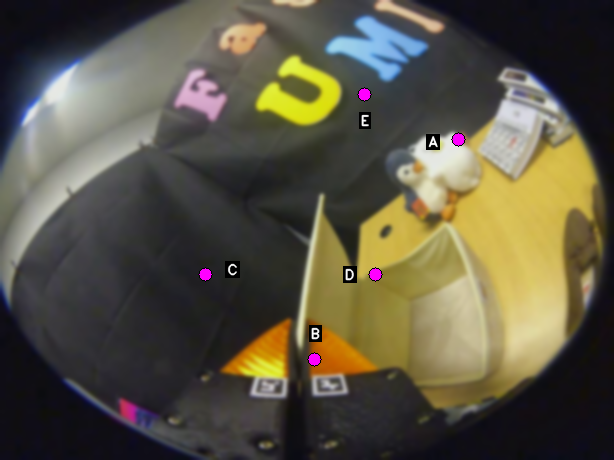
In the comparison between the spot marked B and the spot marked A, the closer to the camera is the spot marked B.
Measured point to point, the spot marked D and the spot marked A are 0.497 m apart.
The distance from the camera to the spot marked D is 0.351 m.
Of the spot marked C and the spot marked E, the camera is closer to the spot marked E.
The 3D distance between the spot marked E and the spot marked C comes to 1.006 m.
